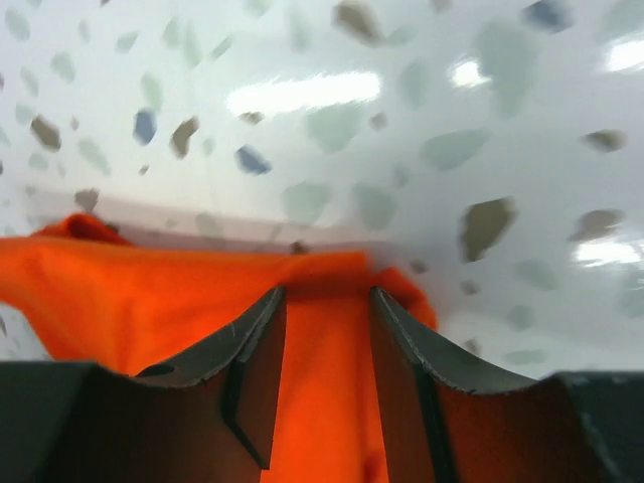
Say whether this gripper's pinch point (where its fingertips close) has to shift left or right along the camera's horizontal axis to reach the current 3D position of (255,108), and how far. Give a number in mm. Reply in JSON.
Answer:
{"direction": "left", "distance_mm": 27}

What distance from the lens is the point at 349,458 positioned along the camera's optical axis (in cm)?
17.5

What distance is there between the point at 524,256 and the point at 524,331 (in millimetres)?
30

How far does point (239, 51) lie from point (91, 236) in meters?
0.134

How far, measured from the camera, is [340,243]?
158 millimetres

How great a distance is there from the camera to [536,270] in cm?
13.2

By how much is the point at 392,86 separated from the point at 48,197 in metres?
0.205

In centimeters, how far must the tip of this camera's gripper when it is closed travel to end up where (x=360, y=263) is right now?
1.8

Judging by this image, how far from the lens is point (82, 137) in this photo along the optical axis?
0.193 meters

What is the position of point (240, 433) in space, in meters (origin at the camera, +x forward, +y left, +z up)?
(0.075, 0.017, -0.035)

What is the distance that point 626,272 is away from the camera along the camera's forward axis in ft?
0.398

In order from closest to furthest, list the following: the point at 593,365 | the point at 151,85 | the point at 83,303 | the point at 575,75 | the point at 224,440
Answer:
the point at 224,440, the point at 575,75, the point at 593,365, the point at 151,85, the point at 83,303

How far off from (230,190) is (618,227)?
14.1 cm

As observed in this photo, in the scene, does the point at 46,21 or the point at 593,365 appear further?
the point at 46,21

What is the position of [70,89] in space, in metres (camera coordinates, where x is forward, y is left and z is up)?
(0.184, 0.122, 0.075)

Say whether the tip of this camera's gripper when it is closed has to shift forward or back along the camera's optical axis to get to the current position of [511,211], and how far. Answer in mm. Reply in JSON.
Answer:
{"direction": "back", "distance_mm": 21}

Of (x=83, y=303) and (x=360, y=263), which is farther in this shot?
(x=83, y=303)

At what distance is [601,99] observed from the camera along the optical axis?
0.107 metres

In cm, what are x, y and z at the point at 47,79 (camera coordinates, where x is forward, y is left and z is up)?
(18.7, 13.5, 8.0)

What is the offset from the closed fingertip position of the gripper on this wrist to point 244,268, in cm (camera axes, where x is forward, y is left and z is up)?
(0.9, 3.3, 1.0)

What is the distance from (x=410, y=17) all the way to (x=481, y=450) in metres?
0.117

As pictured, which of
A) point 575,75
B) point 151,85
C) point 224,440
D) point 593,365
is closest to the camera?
point 224,440

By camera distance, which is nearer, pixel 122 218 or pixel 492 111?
pixel 492 111

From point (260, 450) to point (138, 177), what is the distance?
146mm

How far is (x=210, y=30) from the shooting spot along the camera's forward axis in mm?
145

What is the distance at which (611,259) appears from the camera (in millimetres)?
122

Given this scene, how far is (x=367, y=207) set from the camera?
148 millimetres
